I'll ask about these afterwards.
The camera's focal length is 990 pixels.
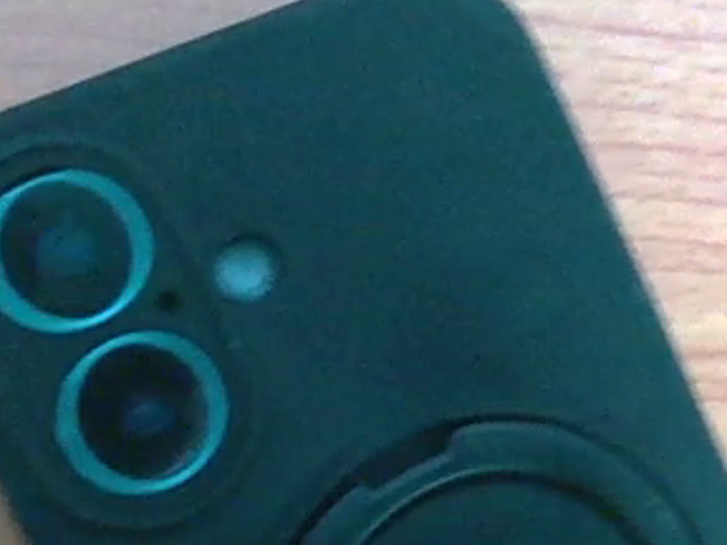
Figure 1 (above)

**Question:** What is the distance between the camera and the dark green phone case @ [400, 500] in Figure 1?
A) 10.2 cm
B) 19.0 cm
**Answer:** A

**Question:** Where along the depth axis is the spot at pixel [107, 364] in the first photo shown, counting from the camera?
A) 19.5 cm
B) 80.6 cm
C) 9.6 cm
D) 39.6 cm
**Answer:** C

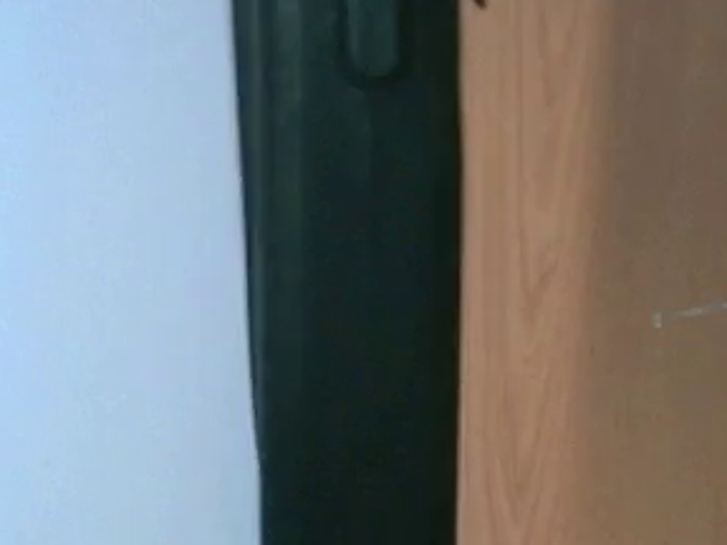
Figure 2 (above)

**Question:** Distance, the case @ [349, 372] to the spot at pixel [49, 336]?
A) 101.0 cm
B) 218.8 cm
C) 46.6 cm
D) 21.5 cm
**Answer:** C

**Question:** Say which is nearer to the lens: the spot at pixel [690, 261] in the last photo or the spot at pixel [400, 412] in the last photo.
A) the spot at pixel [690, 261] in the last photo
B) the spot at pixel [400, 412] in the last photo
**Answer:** B

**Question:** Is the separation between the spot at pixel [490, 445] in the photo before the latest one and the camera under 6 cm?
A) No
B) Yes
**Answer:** A

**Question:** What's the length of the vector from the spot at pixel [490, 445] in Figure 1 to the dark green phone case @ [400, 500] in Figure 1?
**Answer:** 1.2 cm

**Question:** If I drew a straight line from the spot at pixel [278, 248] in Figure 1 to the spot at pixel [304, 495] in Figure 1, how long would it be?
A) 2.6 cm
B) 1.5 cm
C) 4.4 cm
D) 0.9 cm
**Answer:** A

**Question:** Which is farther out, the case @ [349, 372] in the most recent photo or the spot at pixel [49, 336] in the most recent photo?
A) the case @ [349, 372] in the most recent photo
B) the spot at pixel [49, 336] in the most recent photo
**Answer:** B

